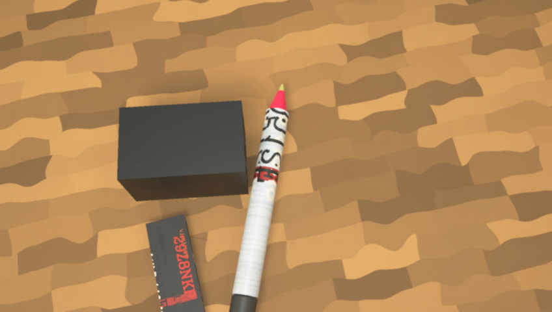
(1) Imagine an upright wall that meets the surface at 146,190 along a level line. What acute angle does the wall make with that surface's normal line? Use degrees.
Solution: 90
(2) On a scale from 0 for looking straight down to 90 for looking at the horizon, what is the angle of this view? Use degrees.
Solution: 20
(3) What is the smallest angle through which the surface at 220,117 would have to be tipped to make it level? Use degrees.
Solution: 0
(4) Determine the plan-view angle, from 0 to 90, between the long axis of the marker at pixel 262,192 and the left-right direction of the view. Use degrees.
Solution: 81
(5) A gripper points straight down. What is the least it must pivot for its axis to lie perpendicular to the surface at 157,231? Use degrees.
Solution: 0
